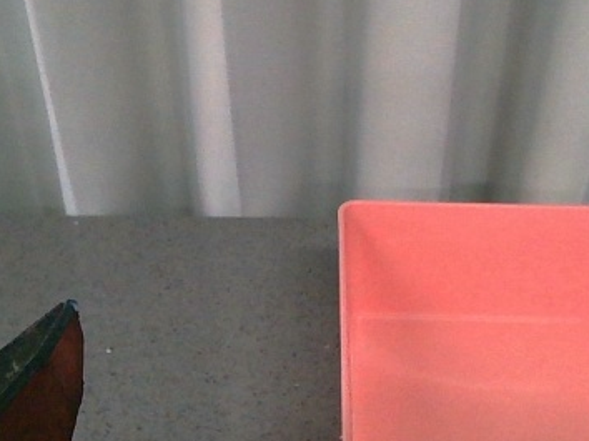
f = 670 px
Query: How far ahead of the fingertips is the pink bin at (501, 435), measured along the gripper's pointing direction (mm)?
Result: 208
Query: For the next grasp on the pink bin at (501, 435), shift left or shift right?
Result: right
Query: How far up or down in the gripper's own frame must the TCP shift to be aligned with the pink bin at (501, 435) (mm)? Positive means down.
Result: 294
